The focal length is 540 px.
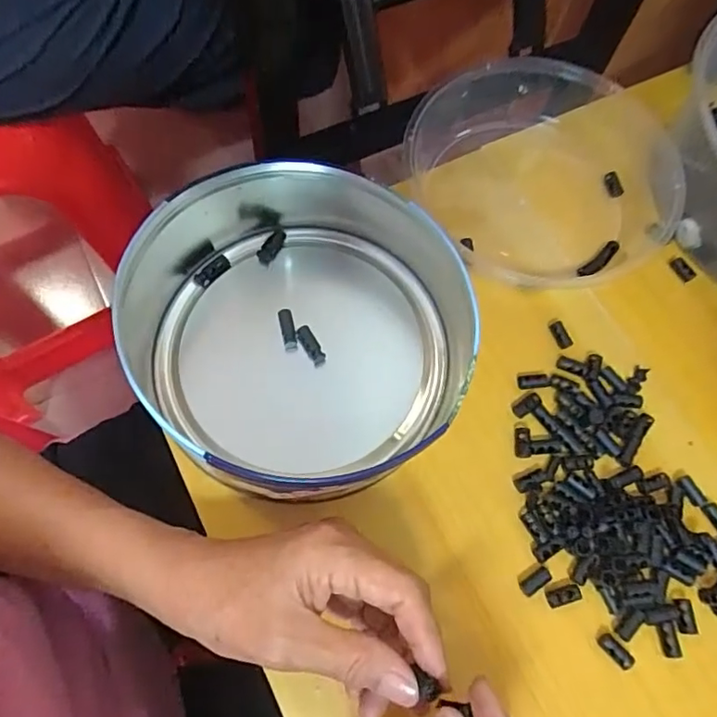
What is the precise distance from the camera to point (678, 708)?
28.8cm

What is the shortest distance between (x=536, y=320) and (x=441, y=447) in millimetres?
114

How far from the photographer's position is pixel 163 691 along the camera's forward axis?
36.0cm

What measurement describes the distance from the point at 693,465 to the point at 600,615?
113mm

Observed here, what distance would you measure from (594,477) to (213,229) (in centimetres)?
29.3

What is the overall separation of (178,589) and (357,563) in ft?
0.29

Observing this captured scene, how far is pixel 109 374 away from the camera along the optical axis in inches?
34.13

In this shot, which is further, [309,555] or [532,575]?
[532,575]

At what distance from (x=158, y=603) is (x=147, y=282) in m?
0.21

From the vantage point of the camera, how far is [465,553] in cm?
31.8

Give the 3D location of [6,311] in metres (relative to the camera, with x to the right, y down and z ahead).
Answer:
(-0.647, -0.086, 0.986)

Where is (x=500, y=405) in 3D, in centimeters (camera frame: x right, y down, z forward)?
(9.2, 3.0, 34.8)

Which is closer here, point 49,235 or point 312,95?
point 312,95

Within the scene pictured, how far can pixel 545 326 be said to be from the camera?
1.215 ft

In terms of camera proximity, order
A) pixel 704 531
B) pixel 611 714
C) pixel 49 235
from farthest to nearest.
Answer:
pixel 49 235 > pixel 704 531 > pixel 611 714

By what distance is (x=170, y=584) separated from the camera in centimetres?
25.7

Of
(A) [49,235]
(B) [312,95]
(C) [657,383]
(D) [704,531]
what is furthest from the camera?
(A) [49,235]

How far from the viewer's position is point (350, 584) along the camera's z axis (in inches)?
9.54

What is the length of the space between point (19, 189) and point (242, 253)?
35.0 cm

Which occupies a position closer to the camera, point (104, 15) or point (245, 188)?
point (245, 188)

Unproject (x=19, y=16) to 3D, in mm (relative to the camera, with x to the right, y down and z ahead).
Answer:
(-276, -279, 438)

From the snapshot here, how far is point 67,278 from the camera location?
984mm

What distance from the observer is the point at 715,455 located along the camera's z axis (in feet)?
1.13
